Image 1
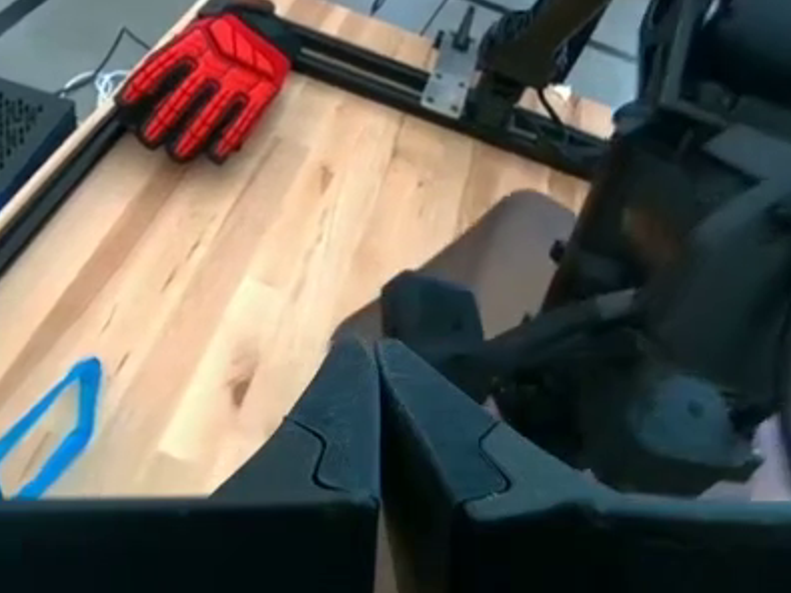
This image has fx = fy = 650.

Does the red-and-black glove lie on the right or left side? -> Left
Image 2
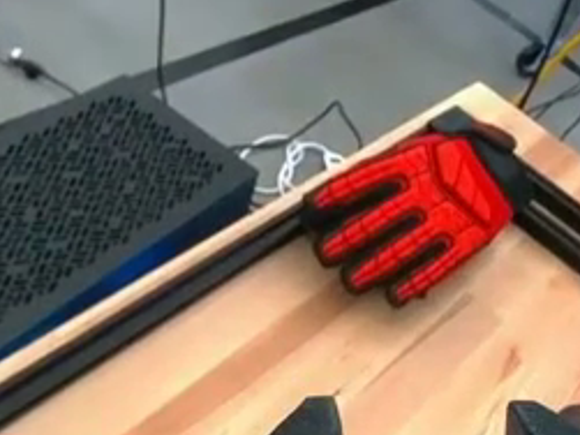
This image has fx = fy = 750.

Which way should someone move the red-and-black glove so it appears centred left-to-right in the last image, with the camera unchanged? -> Left
